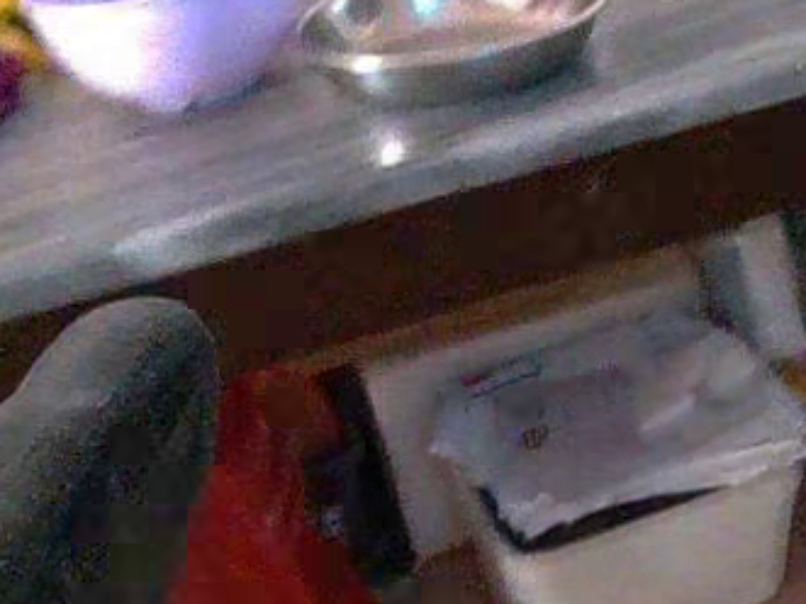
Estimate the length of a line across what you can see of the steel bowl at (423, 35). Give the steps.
True span ≈ 13.7 cm
Endpoints: (300, 48), (596, 17)
Span in pixels = √((596 − 300)² + (48 − 17)²) = 298 px
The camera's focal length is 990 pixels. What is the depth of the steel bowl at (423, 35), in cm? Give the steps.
Depth = focal length × true span / span in pixels = 990 × 13.7 / 298 = 45.5 cm
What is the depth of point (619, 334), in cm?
101.2
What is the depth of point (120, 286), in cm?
37.8
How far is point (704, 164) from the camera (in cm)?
46.7
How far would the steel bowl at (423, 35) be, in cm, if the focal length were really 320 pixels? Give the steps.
Depth = focal length × true span / span in pixels = 320 × 13.7 / 298 = 14.7 cm
